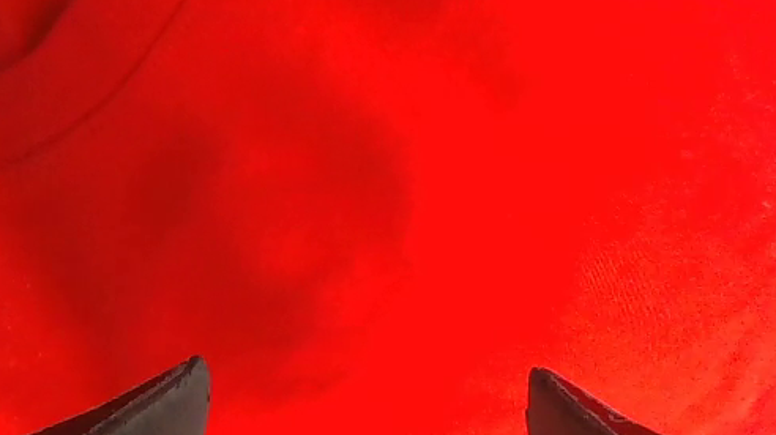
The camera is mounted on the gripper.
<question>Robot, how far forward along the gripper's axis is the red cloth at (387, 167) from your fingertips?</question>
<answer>The red cloth at (387, 167) is 6.0 cm ahead.</answer>
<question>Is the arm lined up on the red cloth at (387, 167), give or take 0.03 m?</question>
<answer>yes</answer>
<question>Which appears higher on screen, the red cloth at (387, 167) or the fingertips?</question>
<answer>The red cloth at (387, 167) is higher in the picture.</answer>
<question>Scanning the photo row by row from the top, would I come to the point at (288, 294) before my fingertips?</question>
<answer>Yes.</answer>
